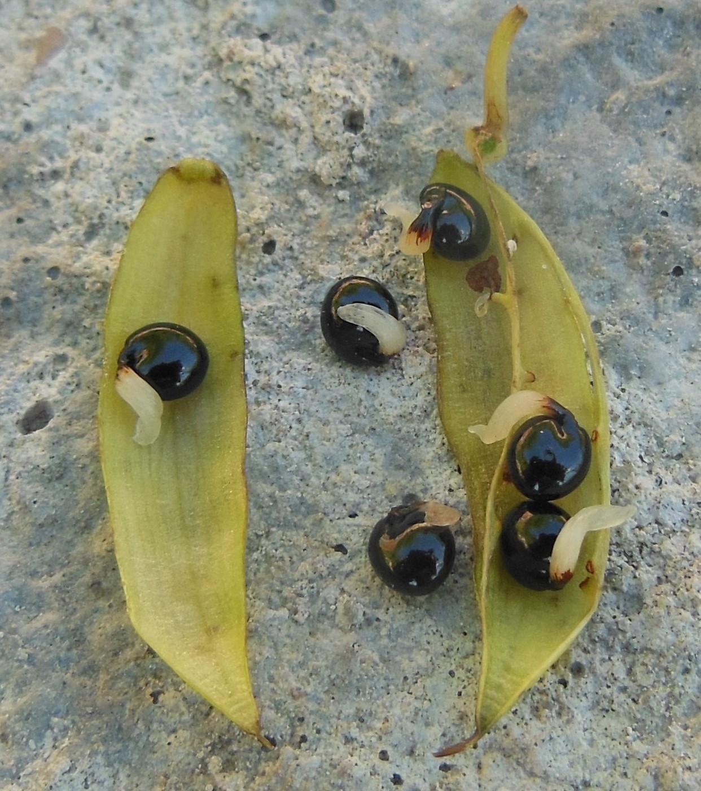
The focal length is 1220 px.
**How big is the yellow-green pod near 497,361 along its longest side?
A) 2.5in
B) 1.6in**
B

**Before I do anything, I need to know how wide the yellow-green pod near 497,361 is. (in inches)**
0.4in

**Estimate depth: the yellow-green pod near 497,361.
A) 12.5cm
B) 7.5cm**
B

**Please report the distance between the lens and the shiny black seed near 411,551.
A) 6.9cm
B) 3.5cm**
A

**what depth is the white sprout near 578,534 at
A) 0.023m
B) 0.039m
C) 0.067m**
C

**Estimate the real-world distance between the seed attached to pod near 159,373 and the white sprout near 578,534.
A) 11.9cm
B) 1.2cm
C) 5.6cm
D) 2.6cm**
D

